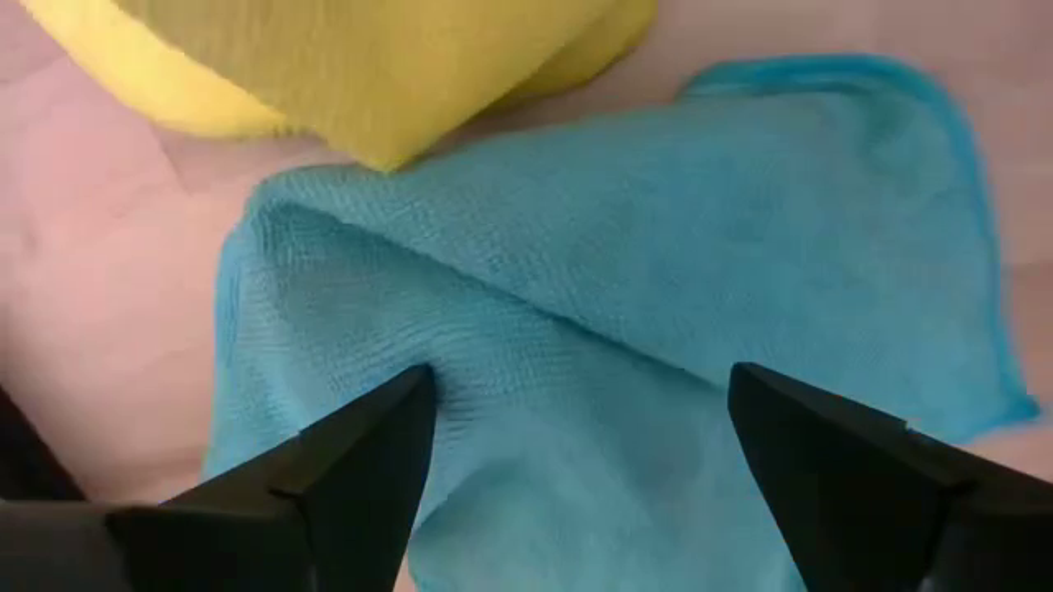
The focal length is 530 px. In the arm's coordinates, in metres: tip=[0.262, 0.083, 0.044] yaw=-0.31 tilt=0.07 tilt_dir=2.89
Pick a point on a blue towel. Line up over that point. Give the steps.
Blue towel: pixel (612, 254)
Spot straight below the gripper: (579, 383)
Offset right in the image ~ 0.006 m
Offset up in the image ~ 0.026 m
Image right, in the arm's axes = (cos(yaw), sin(yaw)) = (cos(-0.31), sin(-0.31)) = (0.952, -0.305)
Image up, in the arm's axes = (-sin(yaw), cos(yaw)) = (0.305, 0.952)
Move = offset right * image right + offset up * image up = 0.006 * (0.952, -0.305) + 0.026 * (0.305, 0.952) = (0.014, 0.023) m
Target = tip + move = (0.262, 0.083) + (0.014, 0.023) = (0.276, 0.106) m
Length of the move = sqrt(0.014**2 + 0.023**2) = 0.027 m
Lined up before the move (within 0.02 m)? 0.027 >= 0.02, so no
